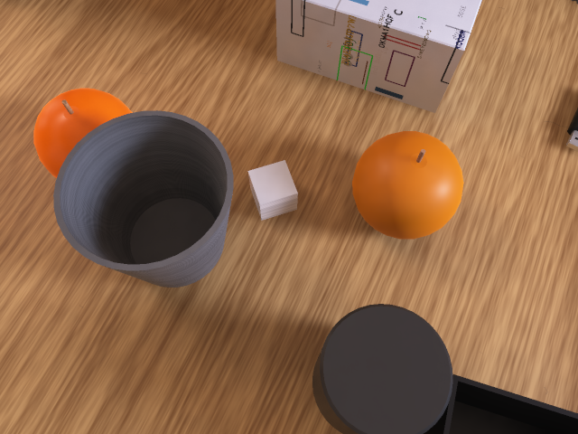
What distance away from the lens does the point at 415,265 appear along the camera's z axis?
309 millimetres

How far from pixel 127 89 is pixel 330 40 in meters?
0.148

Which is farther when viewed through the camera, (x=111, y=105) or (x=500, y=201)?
(x=500, y=201)

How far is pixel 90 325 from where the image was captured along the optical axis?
294 mm

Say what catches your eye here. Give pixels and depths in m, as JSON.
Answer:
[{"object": "cylinder", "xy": [383, 372], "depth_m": 0.217}]

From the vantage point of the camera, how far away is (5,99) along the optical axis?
14.03 inches

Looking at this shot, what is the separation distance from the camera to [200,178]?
29.6 centimetres

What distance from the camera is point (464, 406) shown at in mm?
275

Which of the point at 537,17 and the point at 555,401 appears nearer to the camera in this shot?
the point at 555,401

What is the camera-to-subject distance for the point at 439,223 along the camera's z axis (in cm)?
28.1

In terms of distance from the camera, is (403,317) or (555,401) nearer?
(403,317)

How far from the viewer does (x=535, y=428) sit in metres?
0.270

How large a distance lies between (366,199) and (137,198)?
138 millimetres

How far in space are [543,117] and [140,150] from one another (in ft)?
0.899

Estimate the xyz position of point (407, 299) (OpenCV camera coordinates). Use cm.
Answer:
(7.1, 5.0, 30.1)

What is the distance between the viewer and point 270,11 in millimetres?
390

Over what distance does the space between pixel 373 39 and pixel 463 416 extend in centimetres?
22.8

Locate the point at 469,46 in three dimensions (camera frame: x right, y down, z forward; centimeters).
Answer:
(13.6, -12.8, 37.7)
